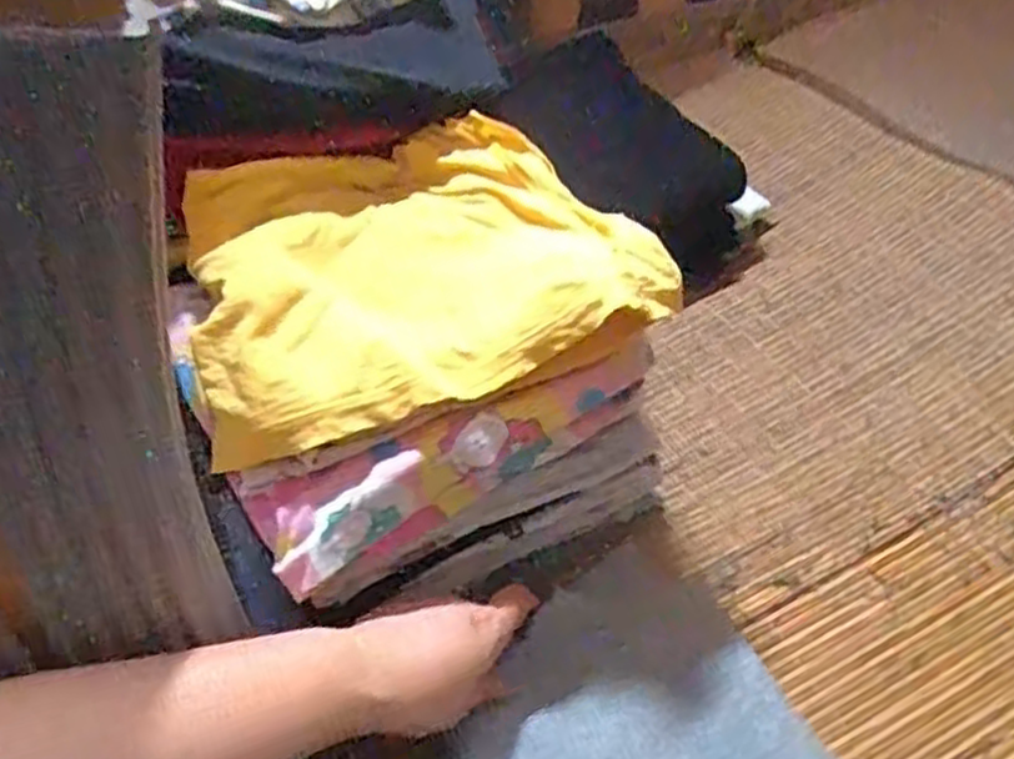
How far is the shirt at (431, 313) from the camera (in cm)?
52.4
